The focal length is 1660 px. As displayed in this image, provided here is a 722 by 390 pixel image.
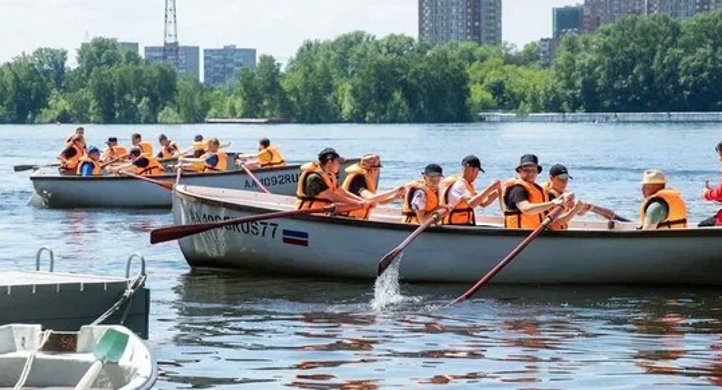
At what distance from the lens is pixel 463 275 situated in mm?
20032

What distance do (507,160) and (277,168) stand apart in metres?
38.3

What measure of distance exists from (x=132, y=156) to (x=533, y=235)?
62.5 feet

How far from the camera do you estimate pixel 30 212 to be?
3534 centimetres

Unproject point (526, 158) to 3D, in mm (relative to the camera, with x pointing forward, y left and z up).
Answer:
(19956, -1981, 434)

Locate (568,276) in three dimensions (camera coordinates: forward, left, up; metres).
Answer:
(19.87, -2.46, -0.97)

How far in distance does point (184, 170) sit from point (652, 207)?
16.3 meters

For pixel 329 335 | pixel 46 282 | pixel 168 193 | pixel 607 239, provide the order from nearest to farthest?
1. pixel 46 282
2. pixel 329 335
3. pixel 607 239
4. pixel 168 193

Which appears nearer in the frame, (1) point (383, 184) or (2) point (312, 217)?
(2) point (312, 217)

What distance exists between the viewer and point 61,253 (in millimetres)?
25417

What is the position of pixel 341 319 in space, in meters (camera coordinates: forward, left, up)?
(17.55, 0.21, -1.32)

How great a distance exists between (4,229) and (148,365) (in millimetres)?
21386

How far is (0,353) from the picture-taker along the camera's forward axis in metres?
10.6

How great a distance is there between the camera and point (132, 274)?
21569 mm

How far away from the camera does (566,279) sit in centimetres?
1989

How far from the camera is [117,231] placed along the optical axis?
30.0m

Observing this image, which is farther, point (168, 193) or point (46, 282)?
point (168, 193)

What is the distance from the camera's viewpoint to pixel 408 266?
20.2 metres

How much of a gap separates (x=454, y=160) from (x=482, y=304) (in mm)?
50797

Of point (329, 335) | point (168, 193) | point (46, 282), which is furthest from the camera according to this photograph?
point (168, 193)

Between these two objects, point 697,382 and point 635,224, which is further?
point 635,224

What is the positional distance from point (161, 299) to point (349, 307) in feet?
7.59

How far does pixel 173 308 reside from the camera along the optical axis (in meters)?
18.4
